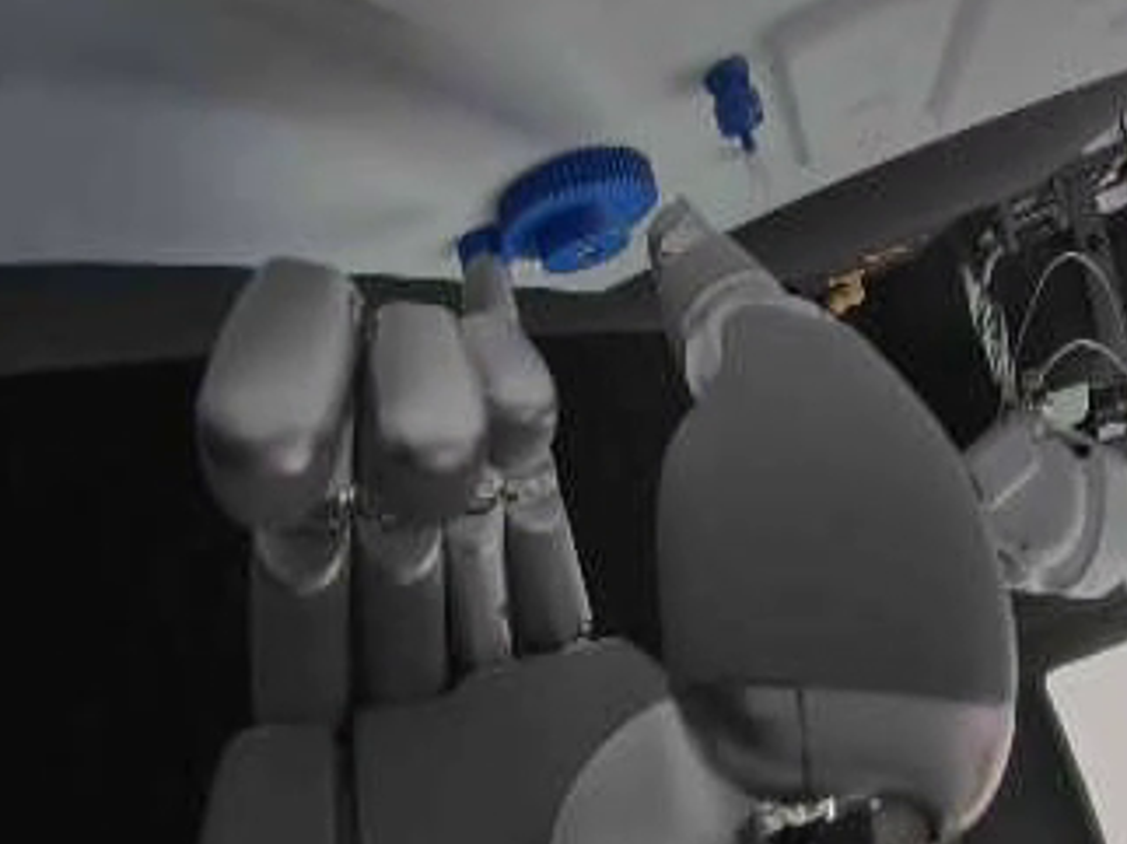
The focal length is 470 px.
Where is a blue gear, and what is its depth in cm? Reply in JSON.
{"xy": [579, 208], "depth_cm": 15.9}
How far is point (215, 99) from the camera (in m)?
0.07
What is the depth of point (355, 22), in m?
0.07
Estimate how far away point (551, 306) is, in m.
0.37
